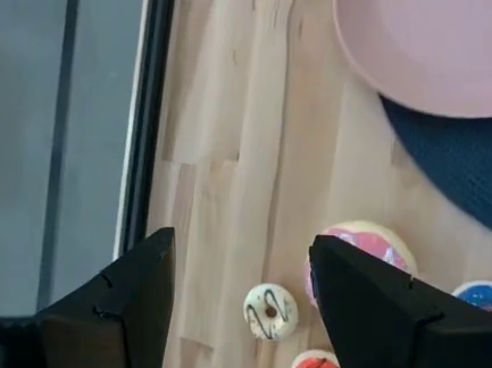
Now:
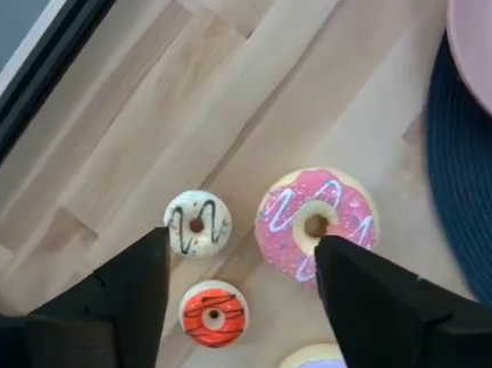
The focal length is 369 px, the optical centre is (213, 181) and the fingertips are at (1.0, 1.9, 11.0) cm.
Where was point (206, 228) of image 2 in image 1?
[277, 312]
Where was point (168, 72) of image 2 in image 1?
[201, 211]
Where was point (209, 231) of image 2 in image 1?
[279, 313]
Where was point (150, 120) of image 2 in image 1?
[206, 250]
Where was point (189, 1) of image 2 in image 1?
[191, 159]
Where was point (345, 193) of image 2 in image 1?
[359, 239]
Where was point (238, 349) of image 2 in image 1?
out of view
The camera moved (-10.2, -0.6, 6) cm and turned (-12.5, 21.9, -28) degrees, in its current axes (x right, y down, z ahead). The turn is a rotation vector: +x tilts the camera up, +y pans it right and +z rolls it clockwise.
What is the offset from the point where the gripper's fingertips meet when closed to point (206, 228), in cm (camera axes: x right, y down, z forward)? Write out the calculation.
Same point in image 1: (277, 312)
Lens distortion: small
With the camera's turn undone = (277, 312) rotated by (12.5, -21.9, 28) degrees = (90, 212)
Disparity in x = 90 - 206 = -116 px
Pixels from centre = 90 - 213 = -123 px
Depth = (focal length × move right - pixels from centre × move ahead) / disparity = (369 × (-10.2) - (-123) × 6) / (-116) = (-3763.8 - (-738)) / (-116) = -3025.8 / (-116) = 26.1 cm
Right of the camera = (x - centre x) × depth / focal length = (206 - 213) × 26.1 / 369 = -0.5 cm
Down from the camera = (y - centre y) × depth / focal length = (228 - 181) × 26.1 / 369 = 3.3 cm
From the fingertips = (right, down, depth) - fingertips = (-0.5, 3.3, 26.1) - (1.0, 1.9, 11.0) = (-1.5, 1.4, 15.1) cm
If I closed now, would that point be between the fingertips? no
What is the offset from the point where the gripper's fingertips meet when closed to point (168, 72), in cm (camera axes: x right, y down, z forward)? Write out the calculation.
Same point in image 1: (201, 211)
Lens distortion: small
With the camera's turn undone = (201, 211) rotated by (12.5, -21.9, 28) degrees = (62, 84)
Disparity in x = 62 - 168 = -106 px
Pixels from centre = 62 - 213 = -151 px
Depth = (focal length × move right - pixels from centre × move ahead) / disparity = (369 × (-10.2) - (-151) × 6) / (-106) = (-3763.8 - (-906)) / (-106) = -2857.8 / (-106) = 27.0 cm
Right of the camera = (x - centre x) × depth / focal length = (168 - 213) × 27.0 / 369 = -3.3 cm
Down from the camera = (y - centre y) × depth / focal length = (72 - 181) × 27.0 / 369 = -8.0 cm
From the fingertips = (right, down, depth) - fingertips = (-3.3, -8.0, 27.0) - (1.0, 1.9, 11.0) = (-4.3, -9.9, 16.0) cm
If I closed now, would that point be between the fingertips? no
